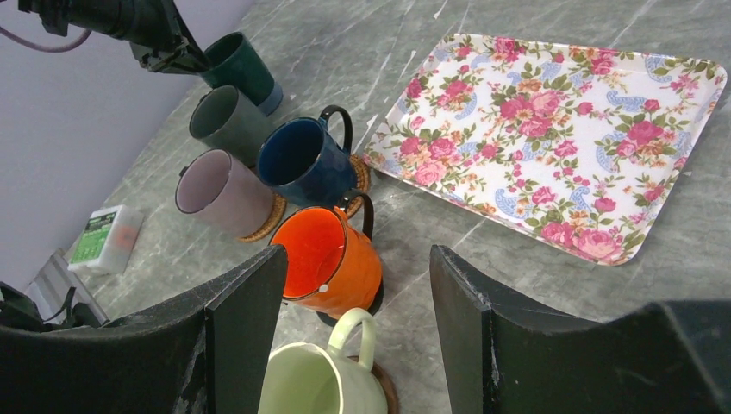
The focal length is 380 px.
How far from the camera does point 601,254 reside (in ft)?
1.005

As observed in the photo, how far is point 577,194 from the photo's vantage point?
1.103 ft

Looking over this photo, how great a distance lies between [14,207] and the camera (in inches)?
25.57

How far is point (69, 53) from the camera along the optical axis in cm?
64.3

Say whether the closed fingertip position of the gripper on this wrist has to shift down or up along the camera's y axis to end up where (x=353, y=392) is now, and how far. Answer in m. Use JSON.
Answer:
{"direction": "down", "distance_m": 0.115}

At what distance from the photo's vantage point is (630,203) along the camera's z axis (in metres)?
0.313

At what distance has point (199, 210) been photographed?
42.3 centimetres

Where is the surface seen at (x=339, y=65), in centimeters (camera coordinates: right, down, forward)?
(-5.2, -21.9, 58.8)

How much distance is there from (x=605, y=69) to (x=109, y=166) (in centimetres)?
84.5

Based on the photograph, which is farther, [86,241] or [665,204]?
[86,241]

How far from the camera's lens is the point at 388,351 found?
1.149 feet

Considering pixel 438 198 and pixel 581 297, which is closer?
pixel 581 297

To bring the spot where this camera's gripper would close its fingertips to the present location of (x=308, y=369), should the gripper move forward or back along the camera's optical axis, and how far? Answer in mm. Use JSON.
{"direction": "forward", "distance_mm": 167}

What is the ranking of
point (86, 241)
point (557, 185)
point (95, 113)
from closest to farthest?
point (557, 185)
point (86, 241)
point (95, 113)

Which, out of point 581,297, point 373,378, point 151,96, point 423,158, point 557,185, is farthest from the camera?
point 151,96

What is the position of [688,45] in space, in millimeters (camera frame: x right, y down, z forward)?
(305, -154, 357)

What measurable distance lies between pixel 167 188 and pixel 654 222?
68.3 cm

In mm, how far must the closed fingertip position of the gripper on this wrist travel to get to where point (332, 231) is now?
229

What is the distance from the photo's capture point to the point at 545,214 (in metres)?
0.341

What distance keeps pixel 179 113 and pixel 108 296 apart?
374 mm

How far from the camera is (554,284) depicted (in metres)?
0.314

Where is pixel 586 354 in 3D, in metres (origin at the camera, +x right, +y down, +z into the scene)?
(0.026, 0.018, 0.045)

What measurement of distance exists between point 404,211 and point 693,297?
25.2 cm

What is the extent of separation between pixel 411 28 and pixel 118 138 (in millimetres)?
607

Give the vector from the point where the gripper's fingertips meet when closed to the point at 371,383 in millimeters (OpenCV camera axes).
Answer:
(5, 128, 157)

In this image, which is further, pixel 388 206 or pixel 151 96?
pixel 151 96

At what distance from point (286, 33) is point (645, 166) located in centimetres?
63.3
